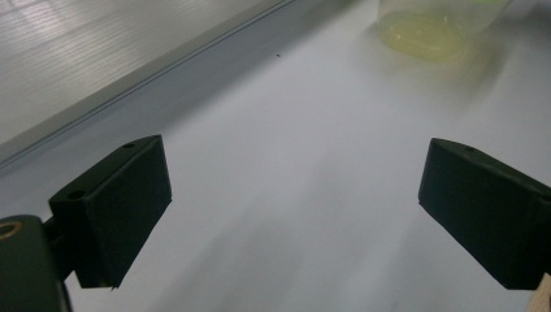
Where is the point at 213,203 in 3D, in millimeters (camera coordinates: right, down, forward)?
(-32, 24, 146)

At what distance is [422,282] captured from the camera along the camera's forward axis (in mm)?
130

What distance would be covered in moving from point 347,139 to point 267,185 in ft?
0.195

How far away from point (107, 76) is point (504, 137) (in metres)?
0.257

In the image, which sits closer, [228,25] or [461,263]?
[461,263]

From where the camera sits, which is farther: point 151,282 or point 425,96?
point 425,96

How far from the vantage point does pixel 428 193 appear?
8.7cm

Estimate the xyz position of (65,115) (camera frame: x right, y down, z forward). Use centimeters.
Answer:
(-11.9, -2.3, 15.9)

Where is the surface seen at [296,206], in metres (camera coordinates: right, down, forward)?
(0.011, 0.026, 0.148)

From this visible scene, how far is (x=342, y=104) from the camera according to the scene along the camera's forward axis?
0.628ft

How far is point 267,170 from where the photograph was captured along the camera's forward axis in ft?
0.522

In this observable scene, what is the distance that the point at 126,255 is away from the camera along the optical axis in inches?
2.81

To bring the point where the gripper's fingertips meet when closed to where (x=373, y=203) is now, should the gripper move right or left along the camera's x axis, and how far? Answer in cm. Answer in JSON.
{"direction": "right", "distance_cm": 4.3}

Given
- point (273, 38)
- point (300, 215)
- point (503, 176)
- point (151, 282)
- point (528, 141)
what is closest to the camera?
point (503, 176)

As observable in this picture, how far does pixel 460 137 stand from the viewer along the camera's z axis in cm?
18.2

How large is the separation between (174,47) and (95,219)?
15.9 cm

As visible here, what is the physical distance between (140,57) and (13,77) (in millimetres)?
73

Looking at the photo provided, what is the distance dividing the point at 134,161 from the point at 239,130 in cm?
10.0

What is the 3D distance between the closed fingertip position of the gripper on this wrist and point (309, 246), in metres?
0.049

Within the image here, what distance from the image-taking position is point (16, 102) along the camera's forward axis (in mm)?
159

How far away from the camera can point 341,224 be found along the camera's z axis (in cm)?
14.4

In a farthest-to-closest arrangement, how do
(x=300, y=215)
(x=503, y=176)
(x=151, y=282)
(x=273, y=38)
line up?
1. (x=273, y=38)
2. (x=300, y=215)
3. (x=151, y=282)
4. (x=503, y=176)

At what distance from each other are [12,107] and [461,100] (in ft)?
0.932

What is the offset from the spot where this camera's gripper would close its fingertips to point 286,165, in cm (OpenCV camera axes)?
(-0.4, 0.3, 5.0)

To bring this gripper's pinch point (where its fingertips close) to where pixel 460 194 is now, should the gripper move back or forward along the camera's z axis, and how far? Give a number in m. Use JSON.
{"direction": "back", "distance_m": 0.038}

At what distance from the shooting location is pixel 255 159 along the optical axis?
0.536ft

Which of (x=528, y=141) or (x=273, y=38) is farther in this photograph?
(x=273, y=38)
